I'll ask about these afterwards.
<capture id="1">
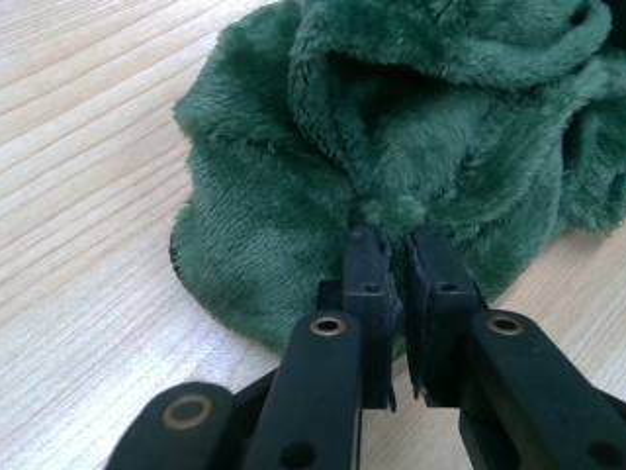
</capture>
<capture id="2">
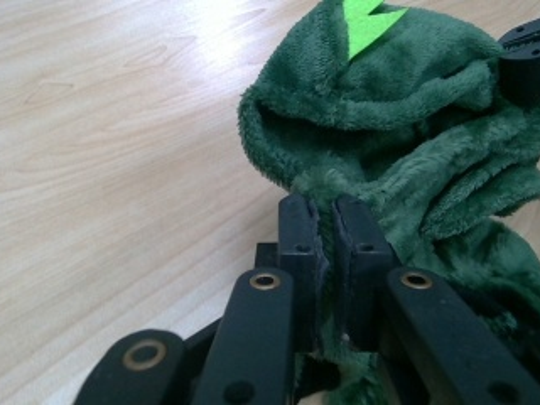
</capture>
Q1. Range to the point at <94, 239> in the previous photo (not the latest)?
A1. ~14.0 centimeters

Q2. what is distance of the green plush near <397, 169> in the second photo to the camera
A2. ~11.4 centimeters

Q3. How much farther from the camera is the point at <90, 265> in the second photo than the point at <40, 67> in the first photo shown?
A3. 3.0 centimeters

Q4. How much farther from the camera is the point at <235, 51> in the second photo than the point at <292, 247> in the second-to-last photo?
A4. 19.6 centimeters

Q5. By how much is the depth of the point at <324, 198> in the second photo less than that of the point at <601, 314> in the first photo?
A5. 3.6 centimeters

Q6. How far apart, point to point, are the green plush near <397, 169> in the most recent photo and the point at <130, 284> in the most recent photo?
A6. ~14.4 centimeters

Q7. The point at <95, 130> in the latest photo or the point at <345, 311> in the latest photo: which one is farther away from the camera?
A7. The point at <95, 130> in the latest photo

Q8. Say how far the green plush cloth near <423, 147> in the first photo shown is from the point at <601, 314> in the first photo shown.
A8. ~9.5 centimeters

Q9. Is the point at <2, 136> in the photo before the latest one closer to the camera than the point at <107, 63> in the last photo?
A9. Yep

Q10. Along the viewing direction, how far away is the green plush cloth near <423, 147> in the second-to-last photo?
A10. ~9.8 centimeters

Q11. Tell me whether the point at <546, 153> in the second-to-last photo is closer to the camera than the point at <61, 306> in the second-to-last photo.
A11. Yep

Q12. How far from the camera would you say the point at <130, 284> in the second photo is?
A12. ~18.9 centimeters

